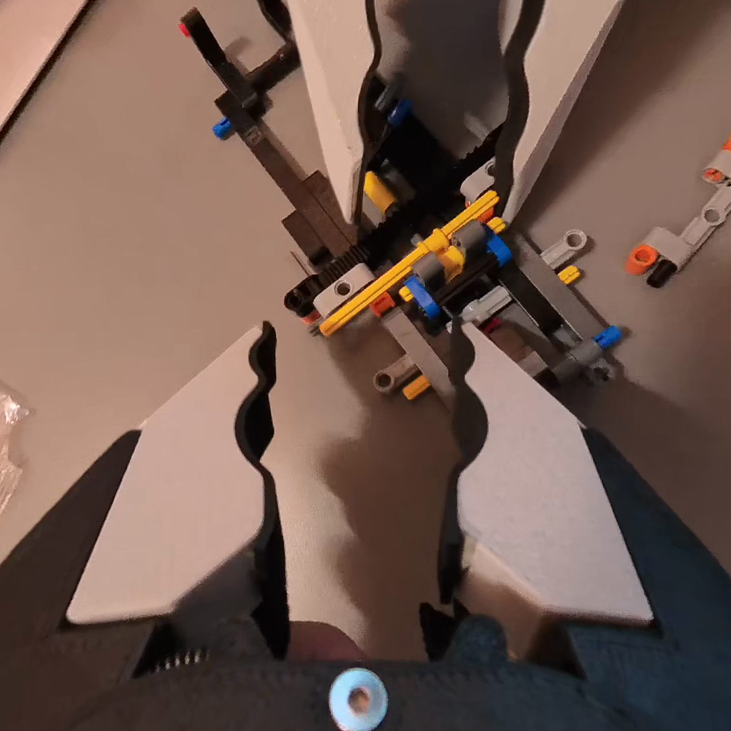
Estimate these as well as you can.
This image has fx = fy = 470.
Tell which is farther away: point x=394, y=635 or point x=251, y=471.
Answer: point x=394, y=635
What's the range from the camera to point x=474, y=573? Report lengths in cm. Number only.
Answer: 6.8
So how far away from us is point x=56, y=263 in this picture? Report lengths in cm. Number only.
Answer: 20.2
Along the viewing direction, how far away is point x=685, y=198? Report lengths in cm. Number only.
Answer: 16.8
how far between point x=685, y=198 and point x=577, y=73
Report lengths in cm. Number only.
Answer: 7.1
i need the depth for point x=356, y=441
Report lengths in cm. Number only.
Answer: 16.9
Estimate how far from the lens point x=577, y=73 is. Report lengths in cm. Number only.
Answer: 12.8
